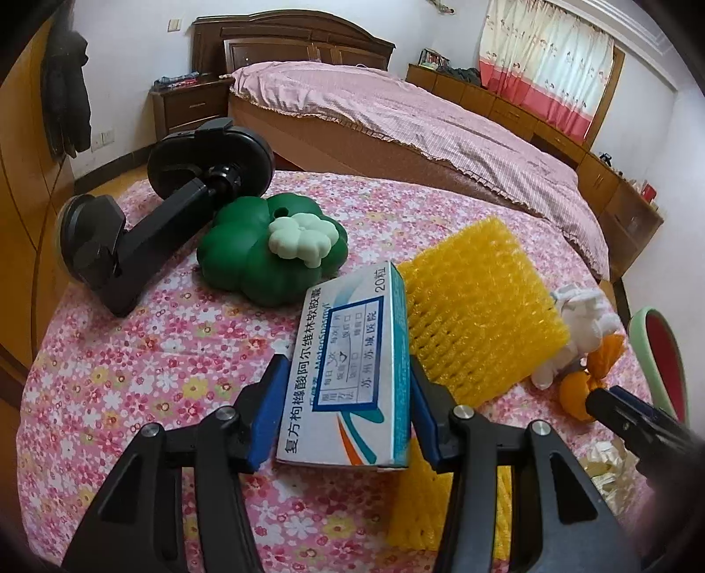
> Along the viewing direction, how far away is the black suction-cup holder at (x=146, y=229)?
11.7 cm
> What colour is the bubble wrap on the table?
The bubble wrap is yellow.
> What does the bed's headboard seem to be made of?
The headboard seems to be made of dark wood.
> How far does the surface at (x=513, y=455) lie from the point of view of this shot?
6.1 cm
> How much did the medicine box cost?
I can't tell what the medicine box cost from the photo.
